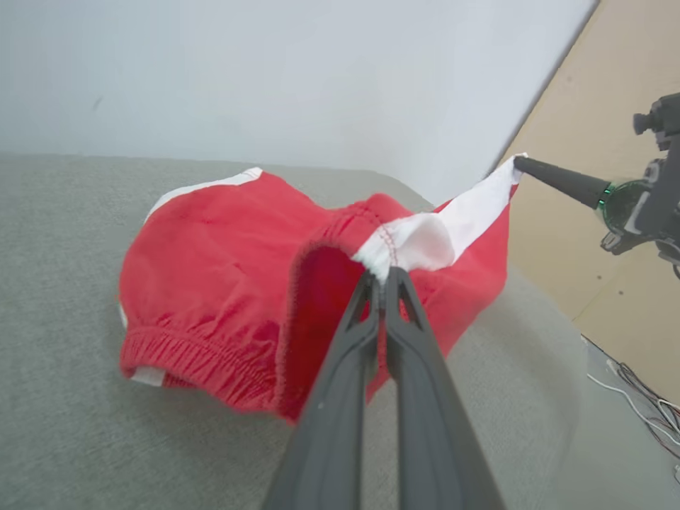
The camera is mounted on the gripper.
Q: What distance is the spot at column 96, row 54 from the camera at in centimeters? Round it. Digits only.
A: 44
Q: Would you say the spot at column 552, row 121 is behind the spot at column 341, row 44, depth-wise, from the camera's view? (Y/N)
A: Y.
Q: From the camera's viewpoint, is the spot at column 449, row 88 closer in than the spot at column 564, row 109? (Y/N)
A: Y.
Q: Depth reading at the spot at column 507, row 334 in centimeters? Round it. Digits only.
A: 41
